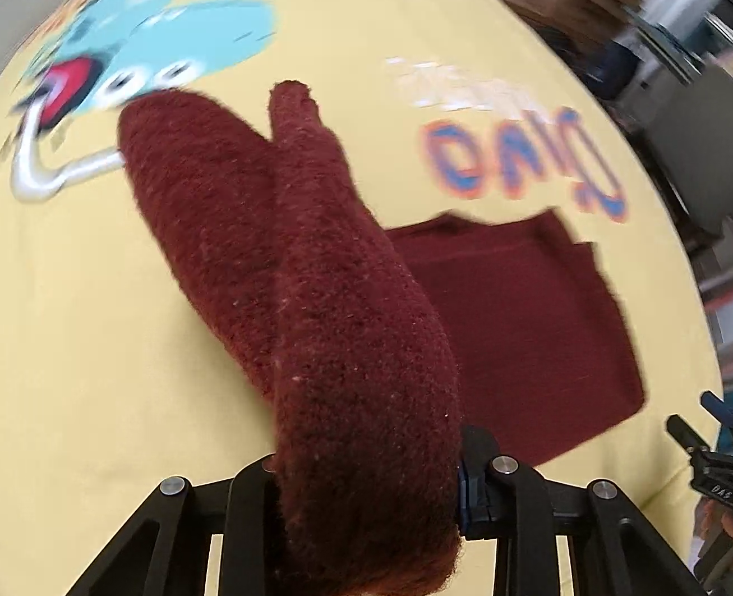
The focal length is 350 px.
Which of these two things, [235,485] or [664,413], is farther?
[664,413]

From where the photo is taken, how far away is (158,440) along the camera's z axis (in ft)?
0.703

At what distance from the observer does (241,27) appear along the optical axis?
396 millimetres

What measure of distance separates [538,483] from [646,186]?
67.2 cm

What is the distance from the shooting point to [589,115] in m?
0.501

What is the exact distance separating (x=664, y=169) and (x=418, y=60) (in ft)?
3.023

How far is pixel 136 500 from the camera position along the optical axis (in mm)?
194

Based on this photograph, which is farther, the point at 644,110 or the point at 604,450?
the point at 644,110

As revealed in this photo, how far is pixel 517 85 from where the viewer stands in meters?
0.467

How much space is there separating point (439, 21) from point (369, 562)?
77.0cm

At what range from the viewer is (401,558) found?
0.061 metres

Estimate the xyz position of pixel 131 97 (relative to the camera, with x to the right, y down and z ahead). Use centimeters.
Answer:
(-30.3, -25.5, 31.1)

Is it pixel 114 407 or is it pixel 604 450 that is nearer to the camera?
pixel 114 407

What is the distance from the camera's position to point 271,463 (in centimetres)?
7.4

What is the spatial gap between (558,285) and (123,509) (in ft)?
1.390

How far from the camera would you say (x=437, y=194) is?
326 mm

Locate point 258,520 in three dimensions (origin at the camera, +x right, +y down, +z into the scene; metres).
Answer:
(-0.022, 0.043, 0.056)

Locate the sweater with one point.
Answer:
(324, 295)
